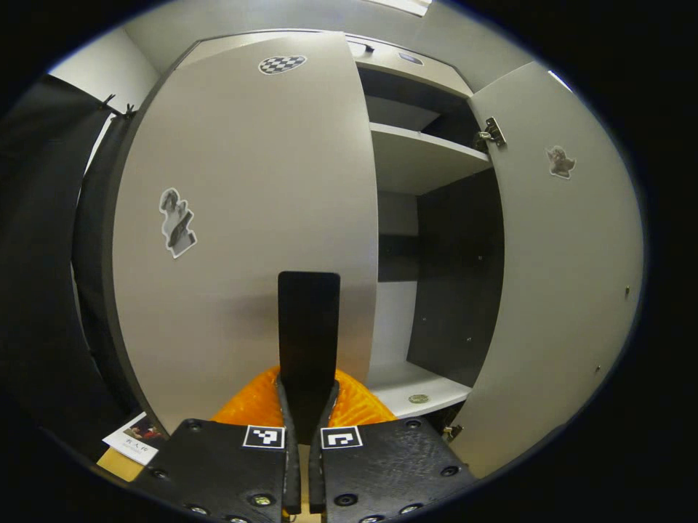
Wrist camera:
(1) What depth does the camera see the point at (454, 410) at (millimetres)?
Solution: about 314 mm
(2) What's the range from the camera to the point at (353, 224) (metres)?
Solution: about 0.21 m
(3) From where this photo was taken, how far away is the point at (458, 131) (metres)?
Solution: about 0.33 m
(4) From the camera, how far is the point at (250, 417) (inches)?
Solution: about 3 in
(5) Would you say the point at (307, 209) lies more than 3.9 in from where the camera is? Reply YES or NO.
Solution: YES
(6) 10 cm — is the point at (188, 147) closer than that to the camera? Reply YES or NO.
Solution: NO
